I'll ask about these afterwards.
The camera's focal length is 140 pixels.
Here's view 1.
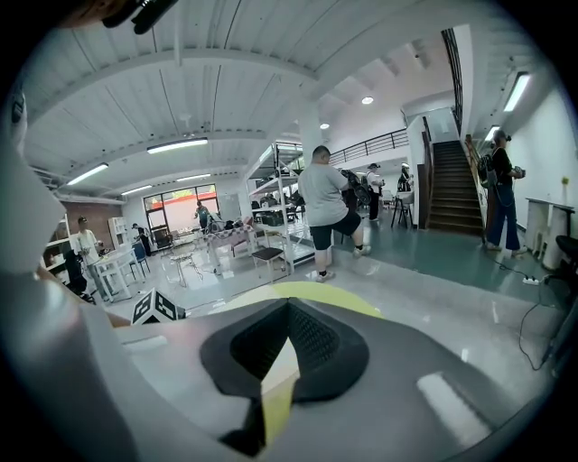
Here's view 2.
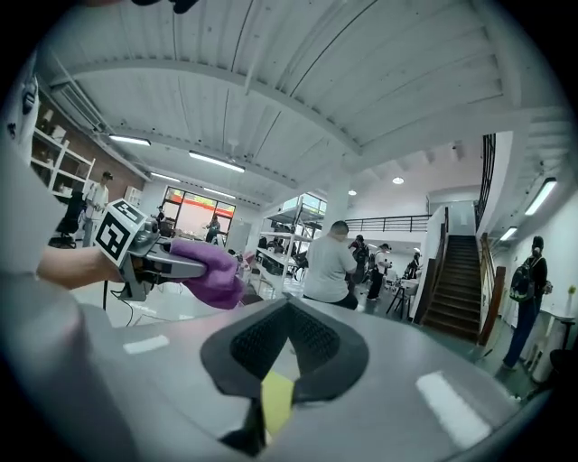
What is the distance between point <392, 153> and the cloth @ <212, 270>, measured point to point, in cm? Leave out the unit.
200

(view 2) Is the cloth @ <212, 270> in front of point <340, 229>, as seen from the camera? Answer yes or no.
yes

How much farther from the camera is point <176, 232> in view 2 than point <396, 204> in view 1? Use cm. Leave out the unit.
186

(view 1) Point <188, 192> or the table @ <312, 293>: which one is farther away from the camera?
point <188, 192>

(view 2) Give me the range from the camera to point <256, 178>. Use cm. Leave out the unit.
352

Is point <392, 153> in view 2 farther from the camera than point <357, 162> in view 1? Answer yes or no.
no

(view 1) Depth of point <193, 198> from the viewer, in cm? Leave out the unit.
449

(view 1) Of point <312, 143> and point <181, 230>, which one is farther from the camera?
point <181, 230>

